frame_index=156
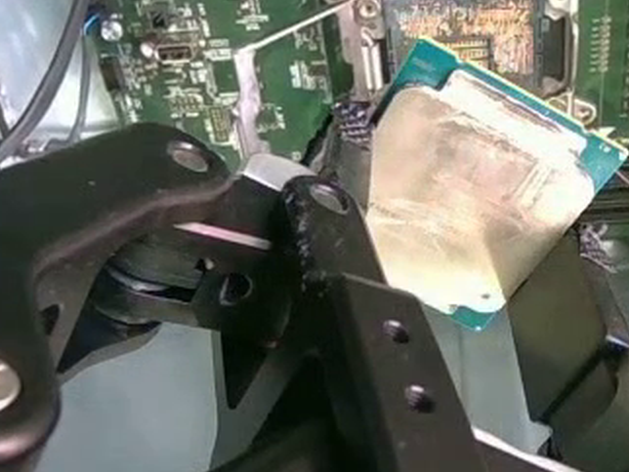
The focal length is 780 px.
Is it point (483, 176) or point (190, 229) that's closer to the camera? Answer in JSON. {"estimate": "point (190, 229)"}
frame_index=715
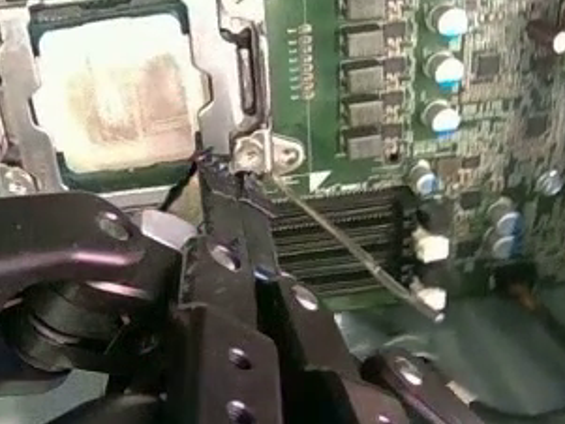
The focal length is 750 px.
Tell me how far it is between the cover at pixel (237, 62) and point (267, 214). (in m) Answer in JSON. {"estimate_m": 0.067}
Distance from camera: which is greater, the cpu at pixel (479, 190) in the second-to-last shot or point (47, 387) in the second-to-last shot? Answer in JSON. {"estimate": "cpu at pixel (479, 190) in the second-to-last shot"}
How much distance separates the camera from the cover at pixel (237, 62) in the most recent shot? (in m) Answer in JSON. {"estimate_m": 0.207}
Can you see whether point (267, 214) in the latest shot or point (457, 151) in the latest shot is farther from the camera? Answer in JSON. {"estimate": "point (457, 151) in the latest shot"}
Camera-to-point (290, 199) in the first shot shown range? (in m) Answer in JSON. {"estimate_m": 0.114}
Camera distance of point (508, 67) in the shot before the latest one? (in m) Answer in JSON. {"estimate_m": 0.293}
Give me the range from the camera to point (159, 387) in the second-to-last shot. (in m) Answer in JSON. {"estimate_m": 0.302}
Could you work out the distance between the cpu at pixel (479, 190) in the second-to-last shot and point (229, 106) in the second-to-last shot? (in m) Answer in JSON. {"estimate_m": 0.197}
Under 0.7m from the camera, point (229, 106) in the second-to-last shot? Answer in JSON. {"estimate": true}
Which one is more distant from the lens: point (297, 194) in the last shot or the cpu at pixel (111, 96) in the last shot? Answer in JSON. {"estimate": "point (297, 194) in the last shot"}
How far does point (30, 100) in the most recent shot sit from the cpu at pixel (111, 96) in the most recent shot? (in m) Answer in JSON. {"estimate_m": 0.023}
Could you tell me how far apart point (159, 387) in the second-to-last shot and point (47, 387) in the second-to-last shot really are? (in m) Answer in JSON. {"estimate_m": 0.242}
